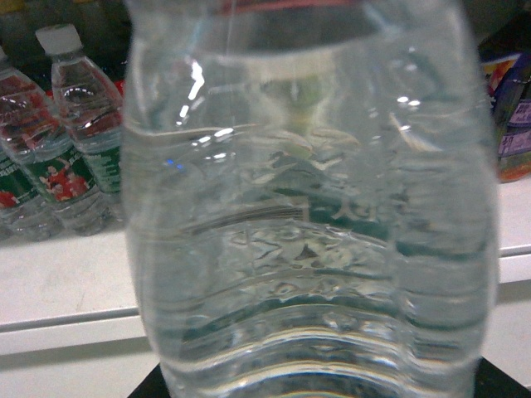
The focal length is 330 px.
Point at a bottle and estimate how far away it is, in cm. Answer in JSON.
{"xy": [87, 99], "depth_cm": 31.0}
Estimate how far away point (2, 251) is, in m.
0.411
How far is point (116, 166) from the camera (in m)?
0.342
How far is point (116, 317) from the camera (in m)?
0.327
